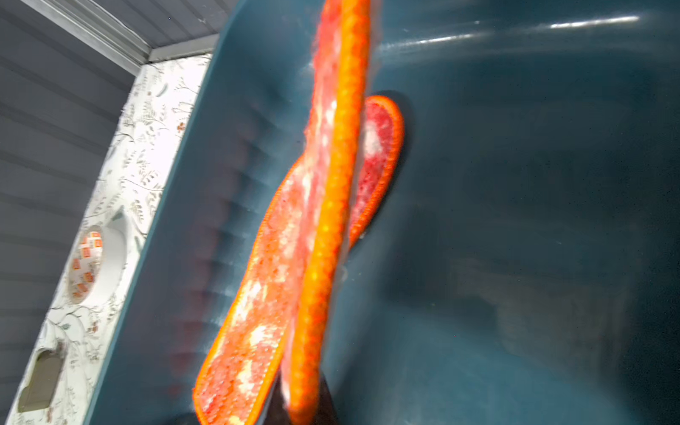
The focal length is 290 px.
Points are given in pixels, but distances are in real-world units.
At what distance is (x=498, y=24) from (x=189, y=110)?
0.994 ft

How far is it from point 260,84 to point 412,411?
213 mm

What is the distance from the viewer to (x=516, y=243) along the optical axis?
0.454 feet

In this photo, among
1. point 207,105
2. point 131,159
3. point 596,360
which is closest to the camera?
point 596,360

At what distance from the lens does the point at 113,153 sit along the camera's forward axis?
394 millimetres

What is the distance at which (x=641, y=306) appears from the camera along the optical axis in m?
0.12

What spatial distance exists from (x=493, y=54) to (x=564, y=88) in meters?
0.04

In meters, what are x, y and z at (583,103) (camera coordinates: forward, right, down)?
(0.141, 0.105, -0.044)

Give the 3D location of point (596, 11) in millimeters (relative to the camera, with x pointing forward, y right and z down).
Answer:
(140, 107, -79)

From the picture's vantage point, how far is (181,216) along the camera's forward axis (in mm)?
182

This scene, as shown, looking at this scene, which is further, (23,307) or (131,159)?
(23,307)

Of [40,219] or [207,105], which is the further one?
[40,219]

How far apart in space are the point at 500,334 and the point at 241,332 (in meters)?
0.15

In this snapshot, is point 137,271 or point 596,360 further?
point 137,271

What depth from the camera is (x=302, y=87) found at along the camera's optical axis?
8.69 inches

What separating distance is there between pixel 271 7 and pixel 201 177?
0.12 meters

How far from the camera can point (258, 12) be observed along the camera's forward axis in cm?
19.1

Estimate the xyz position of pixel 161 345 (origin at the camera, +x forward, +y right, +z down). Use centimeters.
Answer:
(18.2, -12.4, 8.7)

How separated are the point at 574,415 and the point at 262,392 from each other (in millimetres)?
149

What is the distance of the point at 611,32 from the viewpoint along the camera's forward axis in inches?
5.52

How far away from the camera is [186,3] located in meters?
0.34

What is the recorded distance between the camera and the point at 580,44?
5.72 inches

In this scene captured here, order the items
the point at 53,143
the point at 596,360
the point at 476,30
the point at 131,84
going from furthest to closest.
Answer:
the point at 131,84 → the point at 53,143 → the point at 476,30 → the point at 596,360
